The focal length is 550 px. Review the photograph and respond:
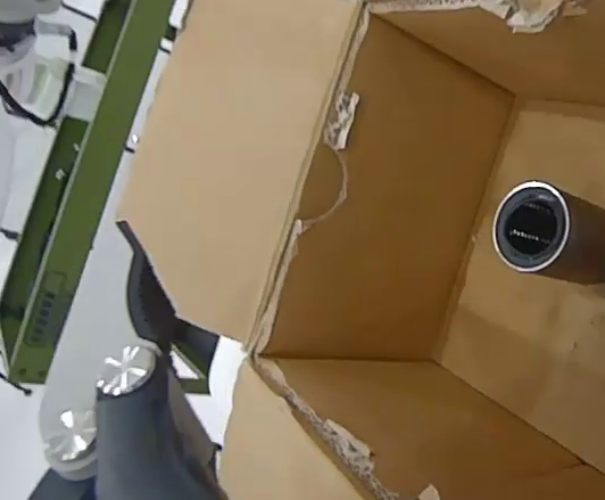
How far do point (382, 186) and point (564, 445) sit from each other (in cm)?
19.9

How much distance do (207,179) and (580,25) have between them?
0.237 m

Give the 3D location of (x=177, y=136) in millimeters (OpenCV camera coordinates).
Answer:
(-79, -73, 366)

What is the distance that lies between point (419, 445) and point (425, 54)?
23.9 cm

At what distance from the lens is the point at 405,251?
1.225ft

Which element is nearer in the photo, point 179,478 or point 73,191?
point 179,478

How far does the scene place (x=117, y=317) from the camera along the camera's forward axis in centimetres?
10.5

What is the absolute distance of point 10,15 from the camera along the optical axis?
0.445 metres

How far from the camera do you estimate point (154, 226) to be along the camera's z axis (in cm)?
37.5

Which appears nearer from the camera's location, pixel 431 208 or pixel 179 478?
pixel 179 478

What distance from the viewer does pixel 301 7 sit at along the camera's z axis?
335mm

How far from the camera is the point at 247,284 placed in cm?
35.1

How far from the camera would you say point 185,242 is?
36.5cm

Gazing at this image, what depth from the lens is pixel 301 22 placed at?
1.099 ft

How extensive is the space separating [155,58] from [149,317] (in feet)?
2.664

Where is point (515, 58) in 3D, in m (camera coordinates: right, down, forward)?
(0.126, -0.117, 0.306)

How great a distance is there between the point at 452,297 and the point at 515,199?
128mm

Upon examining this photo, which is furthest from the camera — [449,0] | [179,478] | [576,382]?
[576,382]

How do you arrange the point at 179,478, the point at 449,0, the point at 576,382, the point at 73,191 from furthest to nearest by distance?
the point at 73,191
the point at 576,382
the point at 449,0
the point at 179,478

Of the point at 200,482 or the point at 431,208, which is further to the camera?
the point at 431,208

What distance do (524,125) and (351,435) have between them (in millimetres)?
255

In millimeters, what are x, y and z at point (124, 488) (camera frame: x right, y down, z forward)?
(-22, 30, 77)

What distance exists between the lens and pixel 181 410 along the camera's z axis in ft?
0.302
